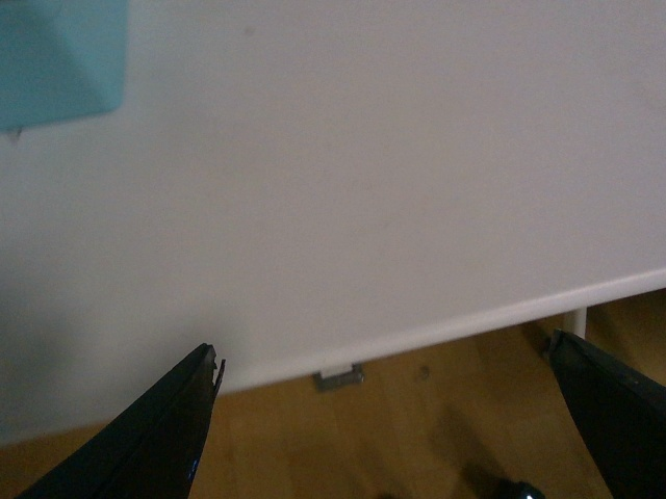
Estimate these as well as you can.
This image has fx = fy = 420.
Which of the spot at (x=552, y=204) and the spot at (x=485, y=473) is the camera farther from?
Answer: Farther: the spot at (x=485, y=473)
For the spot at (x=171, y=267) and the spot at (x=151, y=471), whose distance to the camera is larger?
Answer: I think the spot at (x=171, y=267).
If I'm looking through this camera, how far away is the spot at (x=237, y=222)?
Answer: Close to 10.2 inches.
The spot at (x=581, y=298) and the spot at (x=384, y=73): which of them is farther from the lens?
Answer: Probably the spot at (x=384, y=73).
For the log: distance between the spot at (x=552, y=204) and the spot at (x=171, y=267)?
Answer: ~9.2 inches
